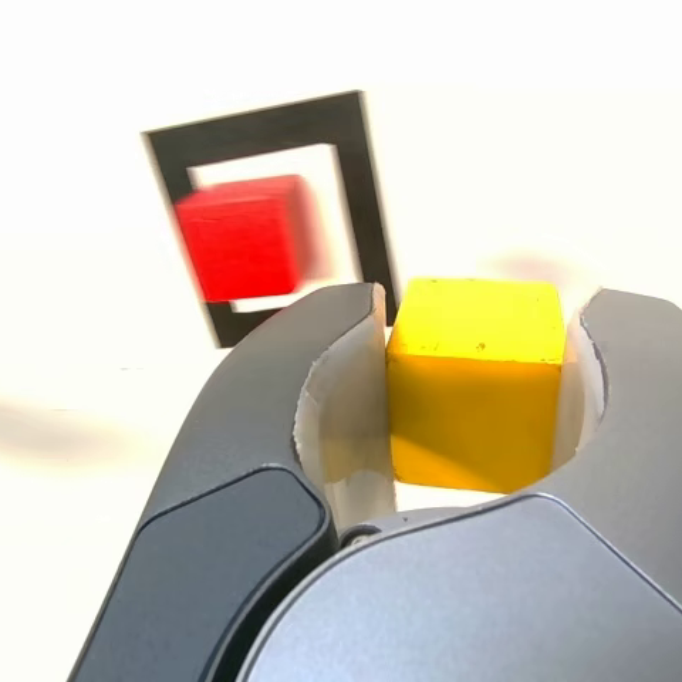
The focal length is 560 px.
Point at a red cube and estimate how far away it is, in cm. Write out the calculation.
Position in the image: (245, 230)
Edge pixels: (239, 182), (253, 297)
Size in pixels = √((253 − 239)² + (297 − 182)²) = 116 px
True size ≈ 4.8 cm
Distance = focal length × true size / size in pixels = 560 × 4.8 / 116 = 23.2 cm
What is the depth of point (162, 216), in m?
0.254
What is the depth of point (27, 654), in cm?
42.3
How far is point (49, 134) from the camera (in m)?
0.240
